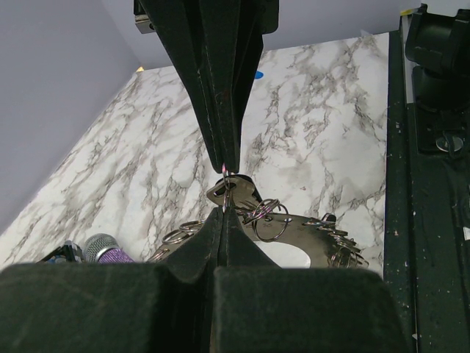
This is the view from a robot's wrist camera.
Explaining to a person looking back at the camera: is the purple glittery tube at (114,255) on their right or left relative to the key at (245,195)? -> right
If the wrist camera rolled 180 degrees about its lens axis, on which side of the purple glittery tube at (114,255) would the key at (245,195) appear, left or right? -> left
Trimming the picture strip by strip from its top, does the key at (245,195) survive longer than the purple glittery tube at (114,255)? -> no
